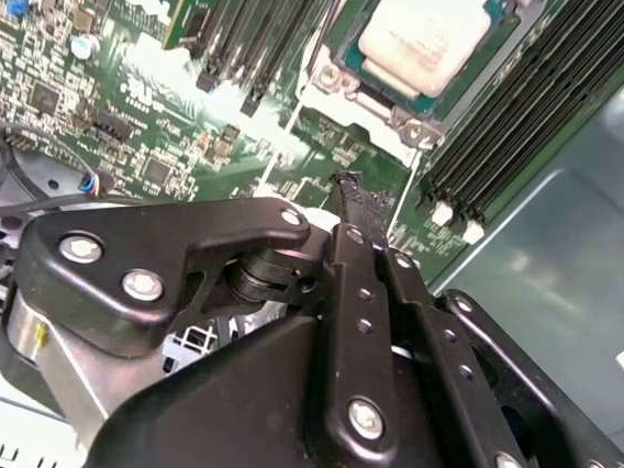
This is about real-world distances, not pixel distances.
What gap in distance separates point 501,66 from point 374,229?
0.106 m

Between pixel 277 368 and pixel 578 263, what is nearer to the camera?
pixel 277 368

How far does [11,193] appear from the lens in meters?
0.224

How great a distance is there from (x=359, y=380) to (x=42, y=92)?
0.681 ft

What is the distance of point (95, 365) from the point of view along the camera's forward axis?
67mm

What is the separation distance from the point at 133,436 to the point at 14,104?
213mm

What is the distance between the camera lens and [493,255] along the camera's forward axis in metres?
0.221

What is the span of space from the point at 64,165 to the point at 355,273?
201 mm

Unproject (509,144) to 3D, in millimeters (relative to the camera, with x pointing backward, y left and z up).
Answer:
(-206, -94, 43)

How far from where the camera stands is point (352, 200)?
0.153 meters

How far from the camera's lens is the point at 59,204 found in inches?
8.49

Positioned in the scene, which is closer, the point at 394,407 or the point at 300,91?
the point at 394,407

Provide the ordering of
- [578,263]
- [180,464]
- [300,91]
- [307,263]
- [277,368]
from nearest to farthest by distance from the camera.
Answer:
[180,464]
[277,368]
[307,263]
[578,263]
[300,91]

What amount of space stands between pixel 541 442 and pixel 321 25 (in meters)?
0.166

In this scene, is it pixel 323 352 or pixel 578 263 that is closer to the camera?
pixel 323 352

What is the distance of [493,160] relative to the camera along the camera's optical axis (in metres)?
0.211

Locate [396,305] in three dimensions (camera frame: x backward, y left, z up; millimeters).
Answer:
(-109, -21, -18)

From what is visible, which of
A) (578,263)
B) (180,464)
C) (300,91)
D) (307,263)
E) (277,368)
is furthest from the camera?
(300,91)

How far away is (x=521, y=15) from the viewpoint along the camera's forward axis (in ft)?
0.584

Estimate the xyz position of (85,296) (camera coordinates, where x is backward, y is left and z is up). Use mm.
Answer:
(-64, 33, -9)

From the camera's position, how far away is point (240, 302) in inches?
4.30

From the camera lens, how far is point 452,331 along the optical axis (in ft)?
0.320

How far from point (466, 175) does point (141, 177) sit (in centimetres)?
16.4
